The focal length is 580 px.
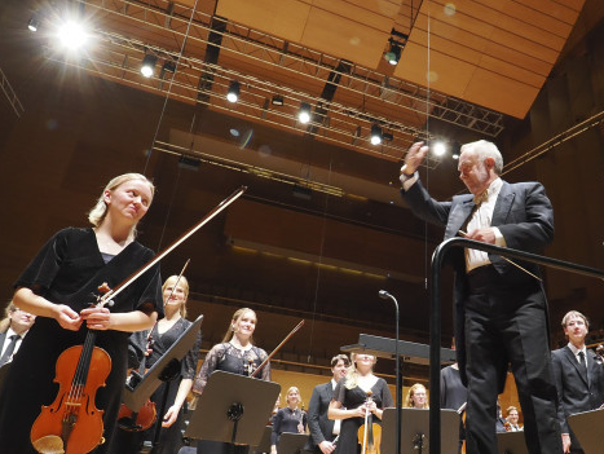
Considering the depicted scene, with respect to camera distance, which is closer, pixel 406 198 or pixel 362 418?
pixel 406 198

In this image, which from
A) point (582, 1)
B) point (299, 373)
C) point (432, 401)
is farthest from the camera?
point (299, 373)

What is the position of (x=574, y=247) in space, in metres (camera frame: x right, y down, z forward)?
(4.70, 0.36, 9.36)

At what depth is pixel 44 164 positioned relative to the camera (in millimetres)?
10732

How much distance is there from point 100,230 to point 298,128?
814 centimetres

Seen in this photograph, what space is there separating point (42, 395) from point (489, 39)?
6566 millimetres

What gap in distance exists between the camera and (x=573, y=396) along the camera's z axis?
3646 millimetres

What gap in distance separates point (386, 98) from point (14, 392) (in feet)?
23.5

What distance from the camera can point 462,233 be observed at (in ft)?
7.14

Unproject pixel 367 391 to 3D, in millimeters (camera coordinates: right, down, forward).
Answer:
(532, 1279, 4441)

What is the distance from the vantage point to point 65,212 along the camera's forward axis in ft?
35.5

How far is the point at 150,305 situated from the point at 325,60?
7163 millimetres

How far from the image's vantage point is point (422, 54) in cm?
715

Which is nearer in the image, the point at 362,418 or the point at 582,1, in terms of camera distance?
the point at 362,418

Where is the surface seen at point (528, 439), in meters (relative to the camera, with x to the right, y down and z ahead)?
(0.76, 0.71, 1.83)

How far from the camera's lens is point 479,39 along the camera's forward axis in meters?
6.92

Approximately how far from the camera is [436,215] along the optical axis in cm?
246

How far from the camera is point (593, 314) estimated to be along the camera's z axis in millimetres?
10416

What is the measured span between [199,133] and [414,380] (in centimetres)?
645

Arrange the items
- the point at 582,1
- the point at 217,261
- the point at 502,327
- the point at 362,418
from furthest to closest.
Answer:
1. the point at 217,261
2. the point at 582,1
3. the point at 362,418
4. the point at 502,327

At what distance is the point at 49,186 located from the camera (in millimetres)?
10760

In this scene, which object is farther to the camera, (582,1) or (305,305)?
(305,305)

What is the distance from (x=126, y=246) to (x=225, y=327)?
9561mm
